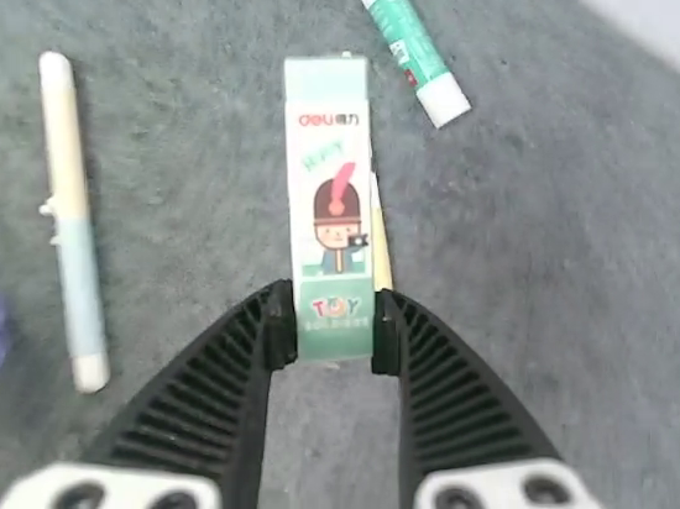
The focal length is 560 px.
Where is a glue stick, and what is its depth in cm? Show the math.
Location: (412, 42)
Opposite edges: (393, 55), (430, 34)
Apparent size = sqrt((430 - 393)^2 + (55 - 34)^2) = 43 px
Physical size ≈ 2.1 cm
Distance = focal length * physical size / apparent size = 560 * 2.1 / 43 = 27.3 cm
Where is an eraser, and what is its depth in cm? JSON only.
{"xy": [327, 200], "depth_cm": 12.6}
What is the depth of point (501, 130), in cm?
29.7
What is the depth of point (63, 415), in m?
0.237
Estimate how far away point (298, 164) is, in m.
0.125
